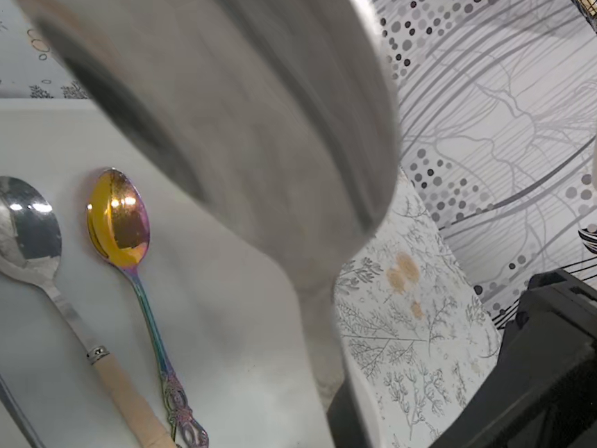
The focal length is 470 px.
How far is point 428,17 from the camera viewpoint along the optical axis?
684mm

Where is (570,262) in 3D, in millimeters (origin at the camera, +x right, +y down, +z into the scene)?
(403, 53, 623)

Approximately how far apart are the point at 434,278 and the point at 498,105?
266 mm

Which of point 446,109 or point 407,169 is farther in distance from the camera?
point 407,169

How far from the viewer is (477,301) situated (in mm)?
647

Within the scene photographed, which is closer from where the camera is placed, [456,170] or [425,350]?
[425,350]

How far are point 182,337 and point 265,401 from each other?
6.5 cm

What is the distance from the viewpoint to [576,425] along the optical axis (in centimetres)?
12.4

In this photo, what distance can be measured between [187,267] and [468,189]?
491mm

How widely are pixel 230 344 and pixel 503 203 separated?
0.501 metres

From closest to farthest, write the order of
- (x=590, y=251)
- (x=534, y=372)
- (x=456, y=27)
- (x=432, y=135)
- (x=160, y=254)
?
(x=534, y=372) < (x=160, y=254) < (x=590, y=251) < (x=456, y=27) < (x=432, y=135)

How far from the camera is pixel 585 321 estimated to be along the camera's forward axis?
0.122 m

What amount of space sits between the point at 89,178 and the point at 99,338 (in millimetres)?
87

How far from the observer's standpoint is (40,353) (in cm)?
26.2

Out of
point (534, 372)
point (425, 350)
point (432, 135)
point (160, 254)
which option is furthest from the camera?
point (432, 135)

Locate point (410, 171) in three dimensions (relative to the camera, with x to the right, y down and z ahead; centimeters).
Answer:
(18.3, -7.9, 74.2)

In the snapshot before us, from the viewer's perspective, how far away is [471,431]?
0.366 feet

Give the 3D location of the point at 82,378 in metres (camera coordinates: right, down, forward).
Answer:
(-0.100, 0.071, 0.267)

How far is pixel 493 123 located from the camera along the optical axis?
655mm

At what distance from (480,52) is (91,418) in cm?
62.0

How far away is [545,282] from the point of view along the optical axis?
15.0cm

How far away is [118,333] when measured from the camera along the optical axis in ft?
0.949

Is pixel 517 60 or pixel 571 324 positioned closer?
pixel 571 324
